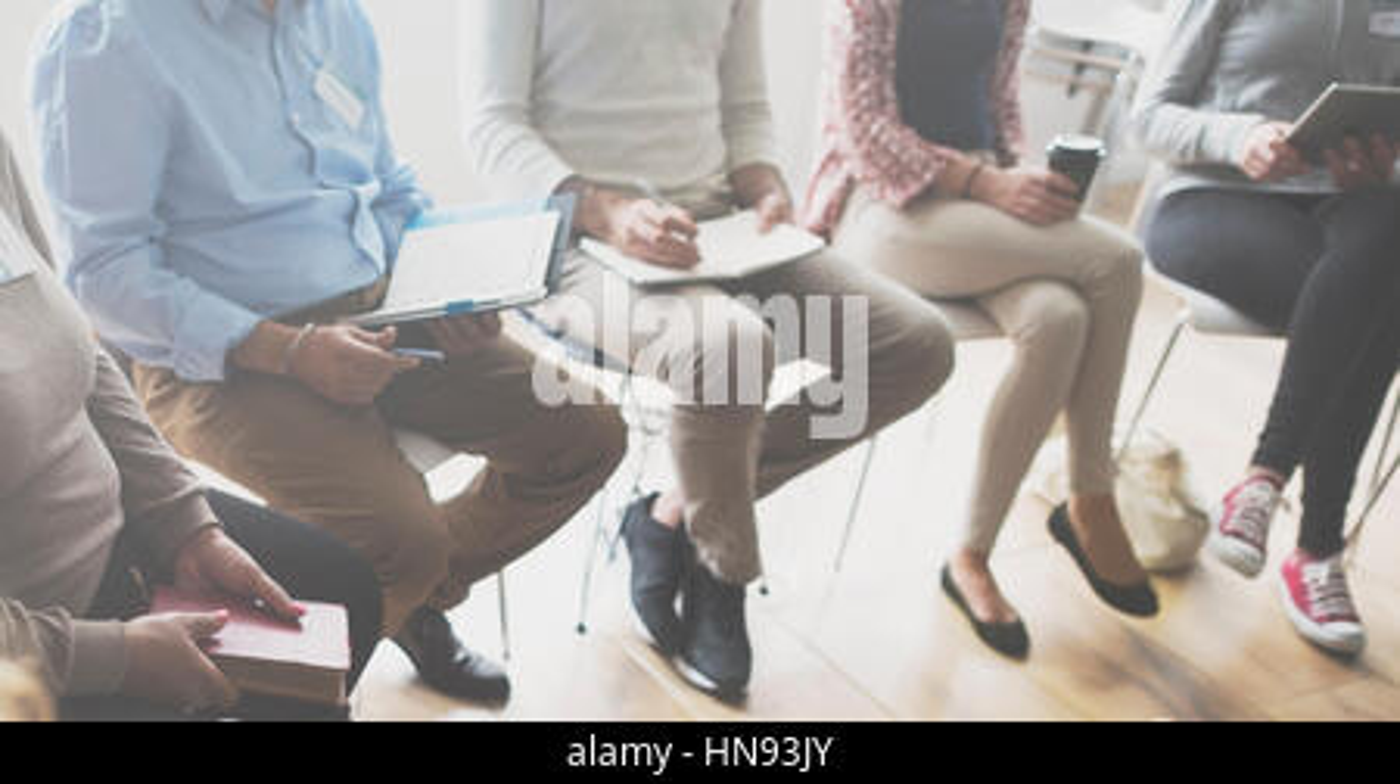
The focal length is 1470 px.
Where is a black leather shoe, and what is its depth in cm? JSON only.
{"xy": [654, 574], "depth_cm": 198.5}
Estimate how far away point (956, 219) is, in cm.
201.2
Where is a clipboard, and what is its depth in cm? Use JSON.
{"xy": [477, 262], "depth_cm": 166.5}
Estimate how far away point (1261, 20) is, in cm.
212.4
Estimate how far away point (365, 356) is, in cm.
155.1
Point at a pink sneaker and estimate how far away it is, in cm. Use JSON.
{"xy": [1323, 605], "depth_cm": 215.7}
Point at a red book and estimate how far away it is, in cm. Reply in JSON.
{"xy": [275, 645], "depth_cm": 133.4}
